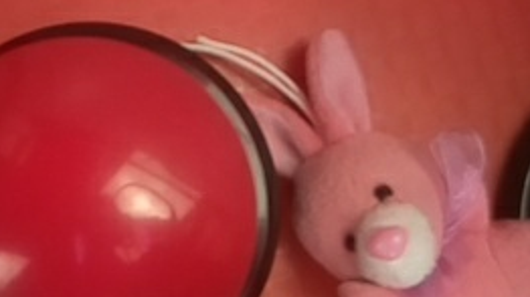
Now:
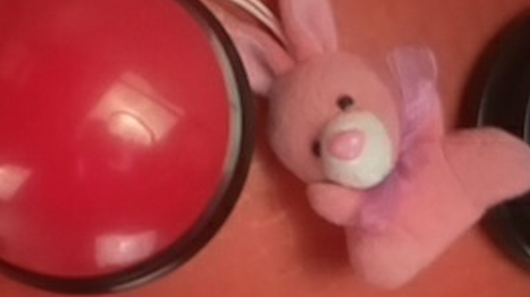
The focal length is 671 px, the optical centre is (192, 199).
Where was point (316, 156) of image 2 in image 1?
[350, 251]
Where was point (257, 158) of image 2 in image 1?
[281, 246]
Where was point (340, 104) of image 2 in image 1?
[378, 194]
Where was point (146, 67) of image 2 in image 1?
[160, 148]
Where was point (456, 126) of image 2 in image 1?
[498, 214]
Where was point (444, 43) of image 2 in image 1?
[482, 121]
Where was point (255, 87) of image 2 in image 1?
[280, 169]
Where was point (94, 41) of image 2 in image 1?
[104, 124]
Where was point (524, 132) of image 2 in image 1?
out of view
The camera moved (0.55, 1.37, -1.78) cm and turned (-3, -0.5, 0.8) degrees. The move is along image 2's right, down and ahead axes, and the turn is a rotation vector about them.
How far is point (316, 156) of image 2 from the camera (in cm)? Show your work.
Match in image 1: (350, 251)
Lens distortion: small
Corrected for the turn = (350, 251) rotated by (3, 0.5, -0.8) degrees = (356, 214)
Parallax in y = 214 - 156 = 58 px
Pixels from centre = 214 - 199 = 15 px
Depth = (focal length * move down - pixels from centre * move ahead) / parallax = (671 * 1.37 - 15 * (-1.78)) / 58 = (919.27 - (-26.7)) / 58 = 945.97 / 58 = 16.3 cm
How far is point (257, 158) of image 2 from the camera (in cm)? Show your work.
Match in image 1: (281, 246)
Lens distortion: small
Corrected for the turn = (281, 246) rotated by (3, 0.5, -0.8) degrees = (287, 210)
Parallax in y = 210 - 158 = 52 px
Pixels from centre = 210 - 199 = 11 px
Depth = (focal length * move down - pixels from centre * move ahead) / parallax = (671 * 1.37 - 11 * (-1.78)) / 52 = (919.27 - (-19.58)) / 52 = 938.85 / 52 = 18.1 cm
